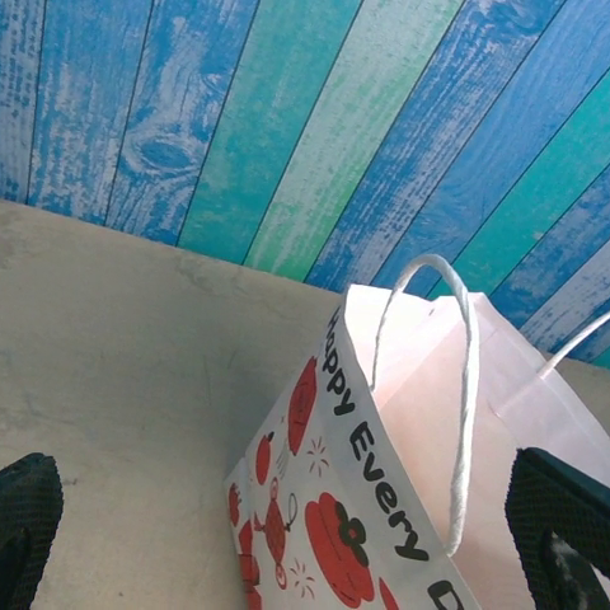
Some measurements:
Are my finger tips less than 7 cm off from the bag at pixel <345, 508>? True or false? False.
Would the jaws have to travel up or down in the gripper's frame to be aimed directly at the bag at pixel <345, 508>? Down.
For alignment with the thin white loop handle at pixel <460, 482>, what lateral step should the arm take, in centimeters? 6.5 cm to the right.
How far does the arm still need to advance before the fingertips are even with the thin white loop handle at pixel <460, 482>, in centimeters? About 6.2 cm.
